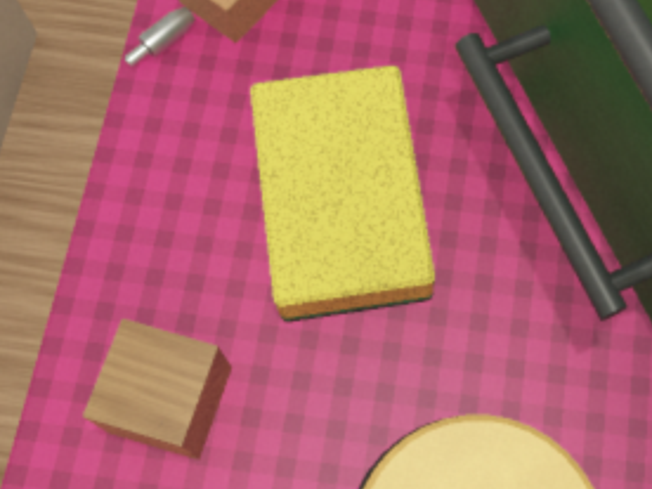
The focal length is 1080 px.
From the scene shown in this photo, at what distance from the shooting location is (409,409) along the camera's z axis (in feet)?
1.457

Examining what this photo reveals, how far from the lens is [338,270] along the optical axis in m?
0.434

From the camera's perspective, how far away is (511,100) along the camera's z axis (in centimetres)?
40.2

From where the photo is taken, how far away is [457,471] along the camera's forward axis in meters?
0.292
